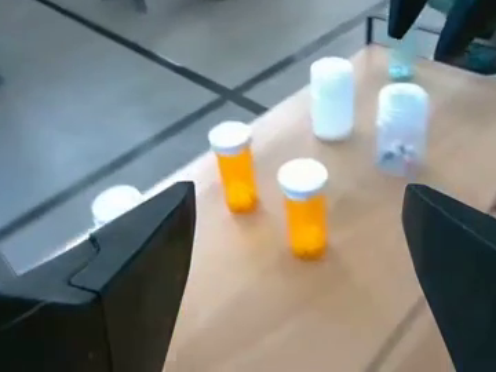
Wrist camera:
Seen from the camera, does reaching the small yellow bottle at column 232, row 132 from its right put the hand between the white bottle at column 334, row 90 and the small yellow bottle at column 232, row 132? yes
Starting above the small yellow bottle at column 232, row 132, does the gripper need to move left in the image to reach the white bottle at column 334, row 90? no
